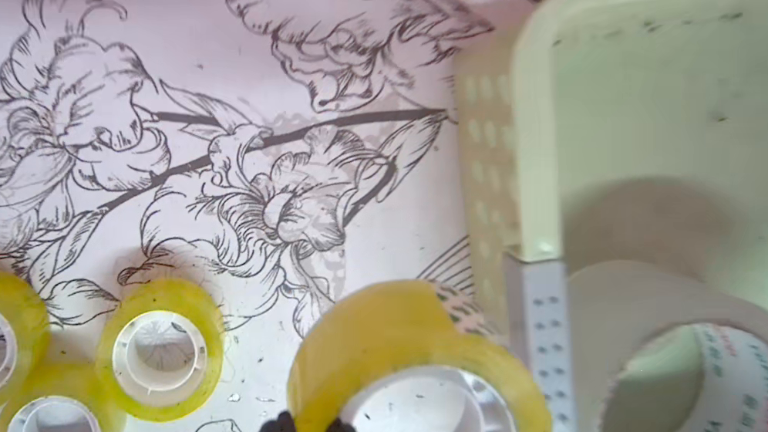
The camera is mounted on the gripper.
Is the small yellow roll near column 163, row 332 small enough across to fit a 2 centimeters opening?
Nope
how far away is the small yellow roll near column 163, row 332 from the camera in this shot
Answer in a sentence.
It's roughly 21.4 centimeters from the lens.
